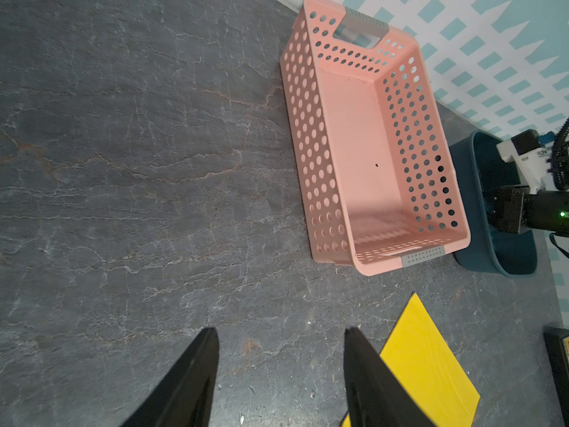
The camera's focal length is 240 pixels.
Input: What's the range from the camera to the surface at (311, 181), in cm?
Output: That's 28.1 centimetres.
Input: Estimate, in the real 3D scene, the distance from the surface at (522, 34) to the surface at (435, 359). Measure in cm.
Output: Around 54.0 centimetres, point to point.
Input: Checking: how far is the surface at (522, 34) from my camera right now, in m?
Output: 0.421 metres from the camera.
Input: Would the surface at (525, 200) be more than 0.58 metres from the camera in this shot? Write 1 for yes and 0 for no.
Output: 0
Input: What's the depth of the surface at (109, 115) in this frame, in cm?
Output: I'd say 22.6 centimetres.
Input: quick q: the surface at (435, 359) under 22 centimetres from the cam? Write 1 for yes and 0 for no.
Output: 0
